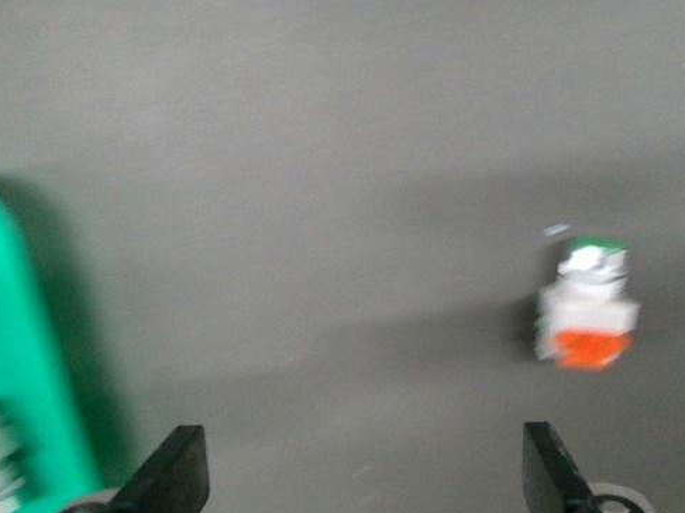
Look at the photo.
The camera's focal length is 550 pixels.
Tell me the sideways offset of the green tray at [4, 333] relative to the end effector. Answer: Left: 20.8 centimeters.
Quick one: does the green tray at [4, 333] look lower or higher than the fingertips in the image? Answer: Higher.
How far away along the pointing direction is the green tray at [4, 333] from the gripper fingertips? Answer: About 13.4 centimeters.
